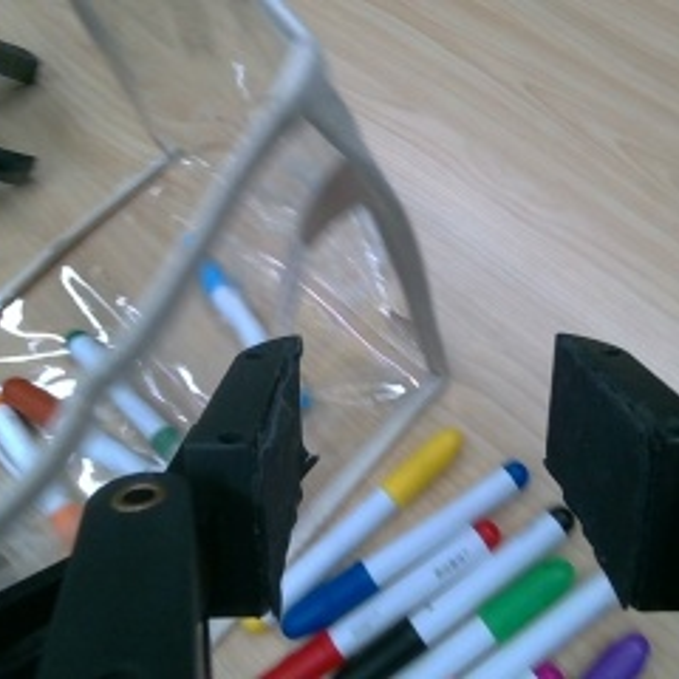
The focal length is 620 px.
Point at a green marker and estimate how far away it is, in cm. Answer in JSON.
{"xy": [536, 589], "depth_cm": 27.2}
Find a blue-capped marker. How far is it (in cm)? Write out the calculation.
Position in the image: (357, 584)
Edge pixels: (284, 631), (526, 470)
Apparent size = √((526 − 284)² + (631 − 470)²) = 291 px
Real size ≈ 13.5 cm
Distance = focal length × real size ÷ apparent size = 620 × 13.5 ÷ 291 = 28.8 cm
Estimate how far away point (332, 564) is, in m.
0.288
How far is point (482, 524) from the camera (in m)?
0.288
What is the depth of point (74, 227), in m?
0.389
